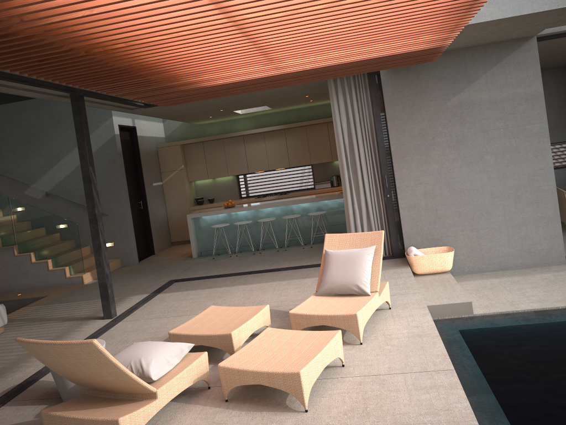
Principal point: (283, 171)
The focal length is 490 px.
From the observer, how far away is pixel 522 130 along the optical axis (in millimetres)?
6957

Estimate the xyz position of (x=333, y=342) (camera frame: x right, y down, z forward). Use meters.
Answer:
(0.40, 1.34, 3.83)

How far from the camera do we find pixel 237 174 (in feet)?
39.9

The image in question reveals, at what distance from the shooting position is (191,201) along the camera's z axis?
12.4m

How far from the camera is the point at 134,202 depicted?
10.9 m

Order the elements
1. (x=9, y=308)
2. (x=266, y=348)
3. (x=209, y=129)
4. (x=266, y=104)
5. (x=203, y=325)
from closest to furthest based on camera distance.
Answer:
(x=266, y=348), (x=203, y=325), (x=9, y=308), (x=266, y=104), (x=209, y=129)

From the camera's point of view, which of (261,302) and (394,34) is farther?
(261,302)

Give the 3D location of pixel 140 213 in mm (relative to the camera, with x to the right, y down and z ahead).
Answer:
(-3247, 967, 11144)

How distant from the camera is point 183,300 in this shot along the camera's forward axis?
6.84 metres

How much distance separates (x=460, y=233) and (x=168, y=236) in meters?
7.45

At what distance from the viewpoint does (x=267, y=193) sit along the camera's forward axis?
12.6 m

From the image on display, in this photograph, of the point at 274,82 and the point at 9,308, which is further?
the point at 9,308

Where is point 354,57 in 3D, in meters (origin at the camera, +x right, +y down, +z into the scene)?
(0.82, -1.31, 5.60)

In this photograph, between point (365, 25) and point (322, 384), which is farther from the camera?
point (365, 25)

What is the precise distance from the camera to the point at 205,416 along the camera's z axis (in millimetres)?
3481

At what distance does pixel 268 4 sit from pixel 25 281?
8.13 meters

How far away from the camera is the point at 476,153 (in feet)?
23.2

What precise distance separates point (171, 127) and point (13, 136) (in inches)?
145

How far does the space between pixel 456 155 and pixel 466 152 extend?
0.15 meters

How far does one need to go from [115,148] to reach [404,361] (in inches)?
315

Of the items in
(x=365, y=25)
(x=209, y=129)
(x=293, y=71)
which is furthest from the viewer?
(x=209, y=129)

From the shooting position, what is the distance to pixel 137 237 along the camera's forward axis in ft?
35.6

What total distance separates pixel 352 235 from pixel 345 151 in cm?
261
